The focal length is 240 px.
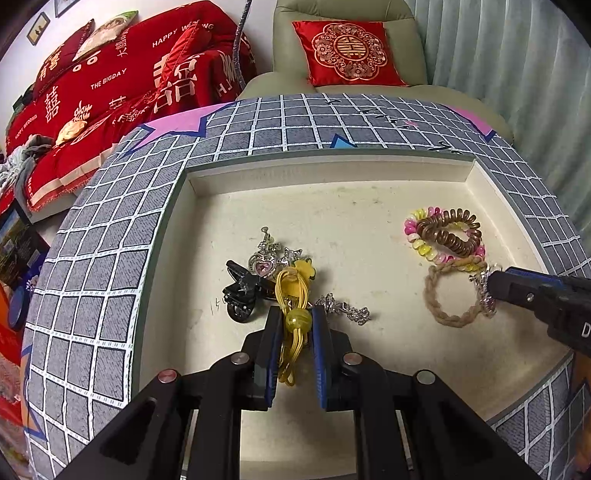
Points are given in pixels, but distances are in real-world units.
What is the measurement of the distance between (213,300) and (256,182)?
10.7 cm

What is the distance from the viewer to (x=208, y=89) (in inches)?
25.13

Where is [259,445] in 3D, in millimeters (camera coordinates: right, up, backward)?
(-19, -106, -88)

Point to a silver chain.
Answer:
(345, 310)

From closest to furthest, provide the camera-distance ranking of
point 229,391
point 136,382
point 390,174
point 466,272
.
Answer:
point 229,391 → point 136,382 → point 466,272 → point 390,174

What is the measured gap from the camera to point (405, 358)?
0.113m

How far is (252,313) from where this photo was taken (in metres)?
0.135

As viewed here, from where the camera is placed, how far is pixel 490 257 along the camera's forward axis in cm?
15.1

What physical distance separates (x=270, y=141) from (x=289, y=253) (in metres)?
0.169

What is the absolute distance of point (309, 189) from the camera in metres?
0.201

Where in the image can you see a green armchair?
(345, 12)

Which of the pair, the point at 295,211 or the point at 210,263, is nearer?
the point at 210,263

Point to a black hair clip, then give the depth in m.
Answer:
(241,292), 0.126 m

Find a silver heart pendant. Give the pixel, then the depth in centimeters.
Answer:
(263,264), 14.9 centimeters

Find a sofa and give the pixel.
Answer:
(115,85)

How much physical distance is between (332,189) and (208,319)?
0.143 m

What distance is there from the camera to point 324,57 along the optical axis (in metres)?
0.728

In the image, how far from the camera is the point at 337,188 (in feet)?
0.662

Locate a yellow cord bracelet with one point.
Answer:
[293, 296]

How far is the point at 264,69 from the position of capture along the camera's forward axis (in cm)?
119.6

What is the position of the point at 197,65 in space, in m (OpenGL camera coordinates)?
(-0.319, 0.575, -0.573)

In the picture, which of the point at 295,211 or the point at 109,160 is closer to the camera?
the point at 295,211

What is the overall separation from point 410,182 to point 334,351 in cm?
18.6
